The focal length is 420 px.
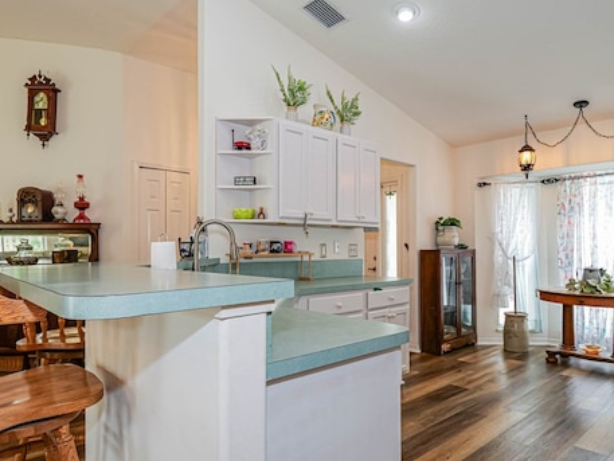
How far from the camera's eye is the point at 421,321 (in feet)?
16.2

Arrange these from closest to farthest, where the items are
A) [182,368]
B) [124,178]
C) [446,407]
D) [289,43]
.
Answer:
[182,368] < [446,407] < [289,43] < [124,178]

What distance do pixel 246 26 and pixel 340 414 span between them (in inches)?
125

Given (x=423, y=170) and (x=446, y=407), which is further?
(x=423, y=170)

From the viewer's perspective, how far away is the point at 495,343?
5.32 m

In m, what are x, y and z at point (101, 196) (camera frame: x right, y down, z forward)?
(-2.15, -0.34, 4.51)

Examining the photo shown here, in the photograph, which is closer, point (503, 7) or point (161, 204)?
point (503, 7)

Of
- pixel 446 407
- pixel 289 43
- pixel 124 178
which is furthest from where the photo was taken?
pixel 124 178

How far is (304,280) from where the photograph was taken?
3.75 meters

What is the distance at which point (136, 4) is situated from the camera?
3600 millimetres

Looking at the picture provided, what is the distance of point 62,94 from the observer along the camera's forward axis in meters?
4.49

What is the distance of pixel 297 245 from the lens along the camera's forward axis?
390 cm

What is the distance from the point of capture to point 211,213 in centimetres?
322

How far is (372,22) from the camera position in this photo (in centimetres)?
350

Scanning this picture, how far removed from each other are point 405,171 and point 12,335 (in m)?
4.49

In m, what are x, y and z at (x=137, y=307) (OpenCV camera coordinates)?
(-0.32, 0.15, 0.80)

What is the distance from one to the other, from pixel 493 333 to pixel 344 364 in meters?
4.82

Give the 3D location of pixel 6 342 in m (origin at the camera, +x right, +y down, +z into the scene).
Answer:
(-2.77, 1.04, 3.89)

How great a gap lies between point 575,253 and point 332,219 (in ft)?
10.8

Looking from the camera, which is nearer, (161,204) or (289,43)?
(289,43)

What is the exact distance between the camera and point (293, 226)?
3.84 meters

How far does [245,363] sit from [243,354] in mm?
22

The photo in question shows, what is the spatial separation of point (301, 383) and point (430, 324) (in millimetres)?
4015
